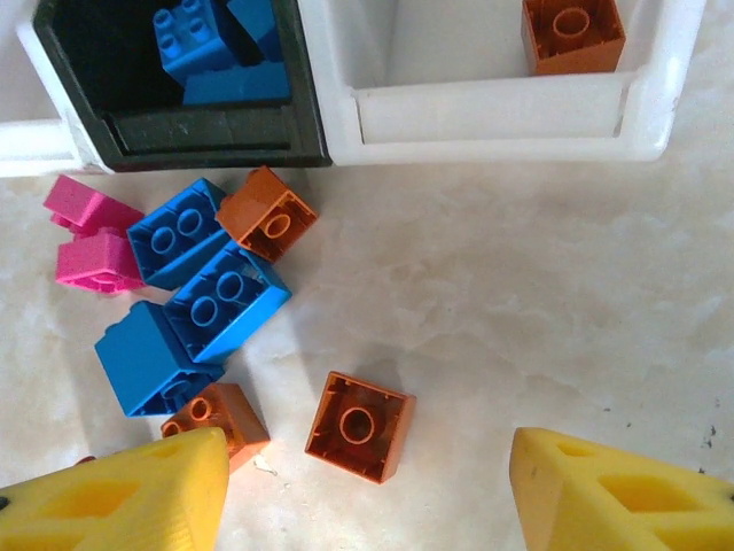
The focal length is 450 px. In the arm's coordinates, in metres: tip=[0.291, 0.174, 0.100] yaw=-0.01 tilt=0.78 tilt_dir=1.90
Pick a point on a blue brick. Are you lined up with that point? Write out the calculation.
Blue brick: at (179, 235)
Where the gripper would land, going straight down: (442, 429)
Error right in the picture ≈ -0.116 m
Error up in the picture ≈ 0.087 m
Picture right, in the arm's axes = (cos(yaw), sin(yaw)) = (cos(-0.01), sin(-0.01)) = (1.000, -0.010)
Picture up, in the arm's axes = (-sin(yaw), cos(yaw)) = (0.010, 1.000)
Move = error right · picture right + error up · picture up = -0.116 · (1.000, -0.010) + 0.087 · (0.010, 1.000) = (-0.115, 0.088) m
Goal = tip + move = (0.291, 0.174) + (-0.115, 0.088) = (0.176, 0.262) m
Distance to move = √((-0.115)² + 0.088²) = 0.145 m
Lined up (within 0.02 m)? 0.145 ≥ 0.02, so no
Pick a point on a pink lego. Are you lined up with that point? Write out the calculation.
Pink lego: at (98, 263)
Where the gripper would land, going straight down: (442, 429)
Error right in the picture ≈ -0.150 m
Error up in the picture ≈ 0.074 m
Picture right, in the arm's axes = (cos(yaw), sin(yaw)) = (cos(-0.01), sin(-0.01)) = (1.000, -0.010)
Picture up, in the arm's axes = (-sin(yaw), cos(yaw)) = (0.010, 1.000)
Move = error right · picture right + error up · picture up = -0.150 · (1.000, -0.010) + 0.074 · (0.010, 1.000) = (-0.149, 0.075) m
Goal = tip + move = (0.291, 0.174) + (-0.149, 0.075) = (0.142, 0.249) m
Distance to move = √((-0.149)² + 0.075²) = 0.167 m
Lined up (within 0.02 m)? 0.167 ≥ 0.02, so no
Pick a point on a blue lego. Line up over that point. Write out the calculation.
Blue lego: at (237, 292)
Where the gripper would land, going straight down: (442, 429)
Error right in the picture ≈ -0.087 m
Error up in the picture ≈ 0.059 m
Picture right, in the arm's axes = (cos(yaw), sin(yaw)) = (cos(-0.01), sin(-0.01)) = (1.000, -0.010)
Picture up, in the arm's axes = (-sin(yaw), cos(yaw)) = (0.010, 1.000)
Move = error right · picture right + error up · picture up = -0.087 · (1.000, -0.010) + 0.059 · (0.010, 1.000) = (-0.086, 0.060) m
Goal = tip + move = (0.291, 0.174) + (-0.086, 0.060) = (0.205, 0.234) m
Distance to move = √((-0.086)² + 0.060²) = 0.105 m
Lined up before the move (within 0.02 m)? 0.105 ≥ 0.02, so no
